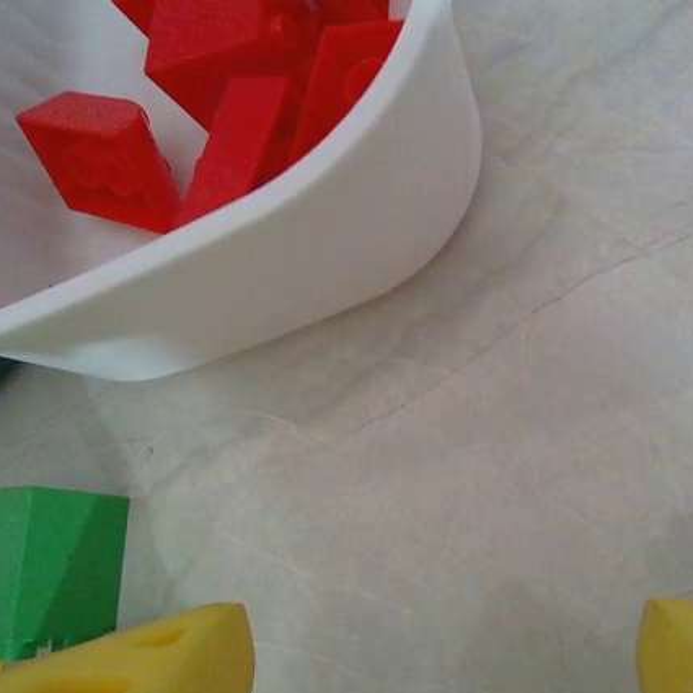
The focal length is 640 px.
(1) I need the white tub located at (x=264, y=284) at the red lego located at (x=93, y=145). Do I move it left or right in the picture?
[A] right
[B] left
Solution: B
(2) If the goal is to move the gripper toward the green brick located at (x=28, y=579), is the correct sideways direction left or right?
[A] right
[B] left
Solution: B
(3) Starting from the red lego located at (x=93, y=145), which way in the image do you go to reach the white tub located at (x=264, y=284): up or down?
[A] up
[B] down
Solution: B
(4) vertically in the picture, does the red lego located at (x=93, y=145) go down or up to reach the green brick located at (x=28, y=579)?
[A] up
[B] down
Solution: B
